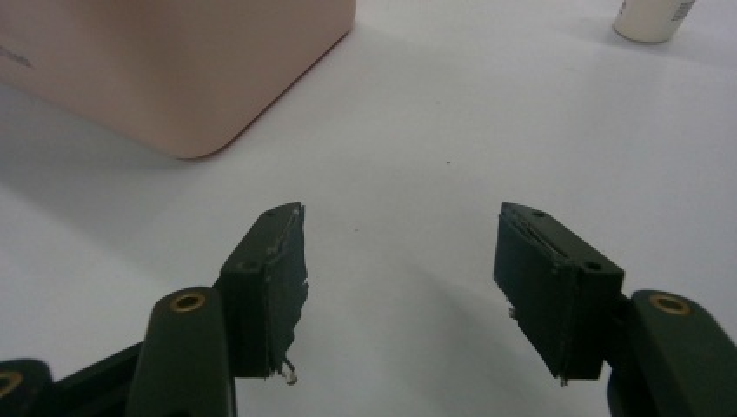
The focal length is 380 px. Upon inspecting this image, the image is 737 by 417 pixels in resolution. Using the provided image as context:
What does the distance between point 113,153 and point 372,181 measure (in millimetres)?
122

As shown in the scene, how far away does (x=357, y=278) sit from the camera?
13.1cm

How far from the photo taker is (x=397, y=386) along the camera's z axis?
110 mm

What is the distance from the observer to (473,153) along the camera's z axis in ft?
0.539

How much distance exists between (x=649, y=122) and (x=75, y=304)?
245mm

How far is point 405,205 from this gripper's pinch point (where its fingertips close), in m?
0.038

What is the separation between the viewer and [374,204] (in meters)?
0.150

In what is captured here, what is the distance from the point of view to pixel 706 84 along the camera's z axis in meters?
0.185

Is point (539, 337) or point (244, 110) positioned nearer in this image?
point (539, 337)

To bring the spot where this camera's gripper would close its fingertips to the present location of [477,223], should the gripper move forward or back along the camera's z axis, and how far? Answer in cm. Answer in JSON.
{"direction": "forward", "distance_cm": 3.0}

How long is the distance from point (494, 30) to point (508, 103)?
6.8cm

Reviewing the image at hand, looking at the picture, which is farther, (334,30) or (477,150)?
(334,30)

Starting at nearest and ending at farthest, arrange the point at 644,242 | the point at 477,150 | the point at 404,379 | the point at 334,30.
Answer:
the point at 404,379 → the point at 644,242 → the point at 477,150 → the point at 334,30

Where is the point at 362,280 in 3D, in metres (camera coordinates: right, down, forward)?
(-0.002, 0.025, 0.131)

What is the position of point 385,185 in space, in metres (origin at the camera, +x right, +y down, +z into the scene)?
(0.007, -0.009, 0.156)

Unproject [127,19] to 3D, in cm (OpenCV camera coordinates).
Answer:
(-7.4, -5.8, 11.6)

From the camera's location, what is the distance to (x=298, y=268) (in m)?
0.089

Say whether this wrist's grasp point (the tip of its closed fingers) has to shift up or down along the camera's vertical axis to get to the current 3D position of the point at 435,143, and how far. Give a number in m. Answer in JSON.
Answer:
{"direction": "up", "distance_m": 0.035}

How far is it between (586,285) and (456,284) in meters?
0.064

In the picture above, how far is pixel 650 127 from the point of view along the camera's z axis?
16.9 centimetres

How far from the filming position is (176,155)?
0.162 meters

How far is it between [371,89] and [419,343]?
0.423ft

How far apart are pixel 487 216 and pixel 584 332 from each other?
78 mm

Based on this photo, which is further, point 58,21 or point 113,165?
point 113,165

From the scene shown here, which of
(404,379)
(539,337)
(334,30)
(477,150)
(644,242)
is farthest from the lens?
(334,30)

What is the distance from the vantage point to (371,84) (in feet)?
0.644

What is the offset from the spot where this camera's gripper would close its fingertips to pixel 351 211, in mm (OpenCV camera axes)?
(-15, -5, 36)
